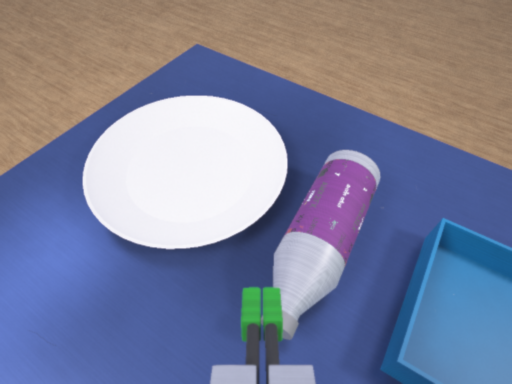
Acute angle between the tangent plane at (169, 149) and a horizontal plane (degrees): 0
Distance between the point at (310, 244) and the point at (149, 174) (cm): 22.8
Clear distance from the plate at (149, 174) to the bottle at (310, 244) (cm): 3.0
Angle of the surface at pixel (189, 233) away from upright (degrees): 64
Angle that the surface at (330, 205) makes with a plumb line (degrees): 85
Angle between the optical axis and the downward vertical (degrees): 36
